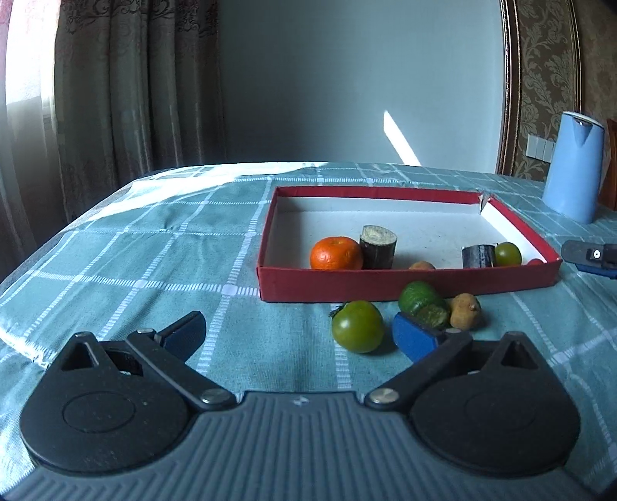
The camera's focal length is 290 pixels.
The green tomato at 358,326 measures 3 cm across.
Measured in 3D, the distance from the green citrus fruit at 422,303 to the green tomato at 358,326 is 5 cm.
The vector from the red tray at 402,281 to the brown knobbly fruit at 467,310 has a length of 6 cm.
